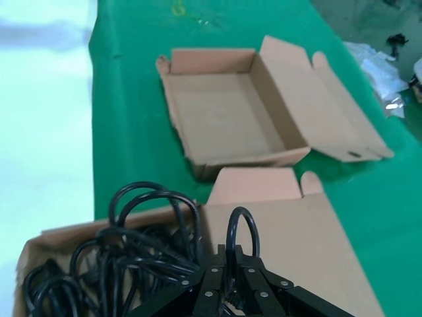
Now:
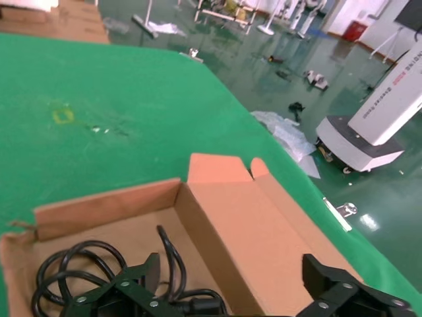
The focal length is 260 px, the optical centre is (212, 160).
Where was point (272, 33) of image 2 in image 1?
out of view
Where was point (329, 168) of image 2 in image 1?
[419, 109]
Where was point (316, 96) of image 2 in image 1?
out of view
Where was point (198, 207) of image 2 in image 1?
[265, 68]
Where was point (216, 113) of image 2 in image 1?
[293, 18]
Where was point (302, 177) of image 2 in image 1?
[359, 73]
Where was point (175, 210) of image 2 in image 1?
[249, 75]
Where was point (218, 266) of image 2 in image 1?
[273, 105]
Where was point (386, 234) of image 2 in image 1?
out of view
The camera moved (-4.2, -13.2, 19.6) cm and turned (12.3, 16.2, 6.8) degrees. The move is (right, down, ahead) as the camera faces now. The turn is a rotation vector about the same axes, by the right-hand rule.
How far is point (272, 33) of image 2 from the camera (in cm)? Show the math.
In image 1: out of view, so can't triangulate
Depth ≈ 506.5 cm
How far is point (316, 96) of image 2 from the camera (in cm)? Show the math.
In image 1: out of view, so can't triangulate
Depth ≈ 323.3 cm
